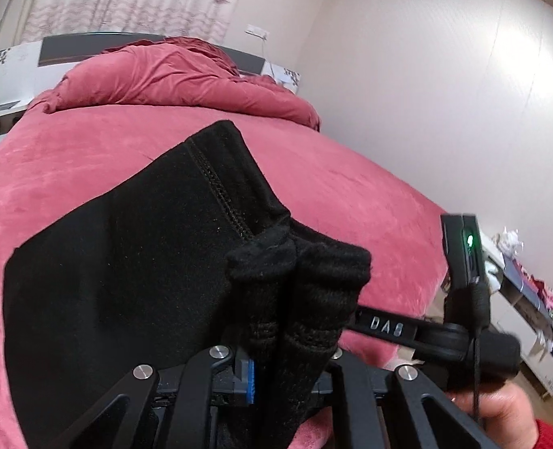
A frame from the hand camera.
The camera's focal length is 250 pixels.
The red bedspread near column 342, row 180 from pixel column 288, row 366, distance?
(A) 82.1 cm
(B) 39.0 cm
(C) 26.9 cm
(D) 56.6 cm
A
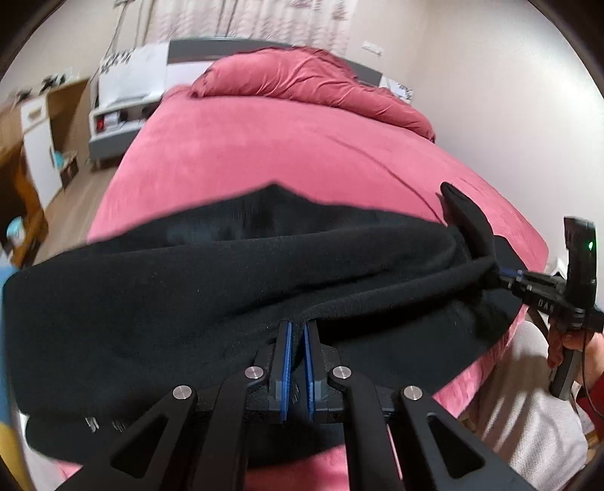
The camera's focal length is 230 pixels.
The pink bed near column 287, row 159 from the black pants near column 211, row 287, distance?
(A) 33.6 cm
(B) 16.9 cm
A
